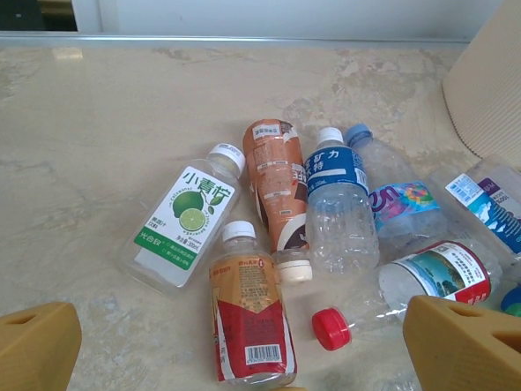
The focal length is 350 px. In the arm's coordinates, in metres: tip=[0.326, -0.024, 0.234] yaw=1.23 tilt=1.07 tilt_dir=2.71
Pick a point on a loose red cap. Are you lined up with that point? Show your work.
Loose red cap: at (331, 328)
Where the gripper would land, going straight down: (190, 386)
Gap right in the picture ≈ 0.110 m
Gap up in the picture ≈ 0.041 m
Picture right, in the arm's axes = (cos(yaw), sin(yaw)) = (cos(1.23), sin(1.23)) = (0.334, 0.942)
Picture up, in the arm's axes = (-sin(yaw), cos(yaw)) = (-0.942, 0.334)
Move = gap right × picture right + gap up × picture up = 0.110 × (0.334, 0.942) + 0.041 × (-0.942, 0.334) = (-0.002, 0.117) m
New position = tip + move = (0.326, -0.024) + (-0.002, 0.117) = (0.324, 0.093) m
Distance to move = √((-0.002)² + 0.117²) = 0.117 m
Lined up (within 0.02 m)? 0.117 ≥ 0.02, so no
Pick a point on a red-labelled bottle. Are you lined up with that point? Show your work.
Red-labelled bottle: at (250, 318)
Where the gripper would land, going straight down: (190, 386)
Gap right in the picture ≈ 0.037 m
Gap up in the picture ≈ 0.040 m
Picture right, in the arm's axes = (cos(yaw), sin(yaw)) = (cos(1.23), sin(1.23)) = (0.334, 0.942)
Picture up, in the arm's axes = (-sin(yaw), cos(yaw)) = (-0.942, 0.334)
Move = gap right × picture right + gap up × picture up = 0.037 × (0.334, 0.942) + 0.040 × (-0.942, 0.334) = (-0.025, 0.048) m
New position = tip + move = (0.326, -0.024) + (-0.025, 0.048) = (0.301, 0.024) m
Distance to move = √((-0.025)² + 0.048²) = 0.054 m
Lined up (within 0.02 m)? 0.054 ≥ 0.02, so no
